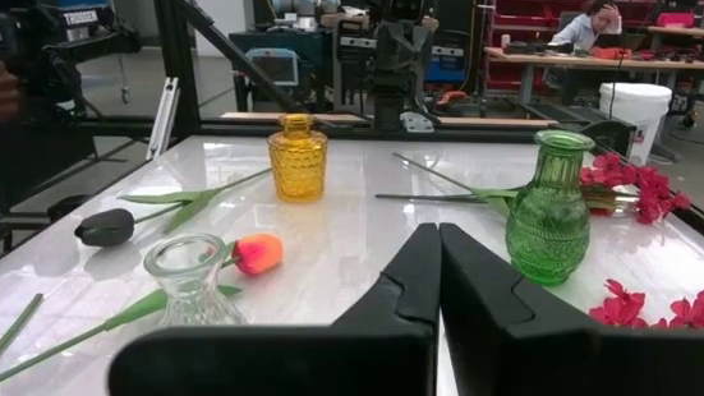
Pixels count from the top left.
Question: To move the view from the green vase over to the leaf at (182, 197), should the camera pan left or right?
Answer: left

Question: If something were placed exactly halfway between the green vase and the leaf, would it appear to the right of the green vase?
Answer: no

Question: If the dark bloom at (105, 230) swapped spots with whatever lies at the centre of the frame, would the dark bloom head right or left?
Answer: right

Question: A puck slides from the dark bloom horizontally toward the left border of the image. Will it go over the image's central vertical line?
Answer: no

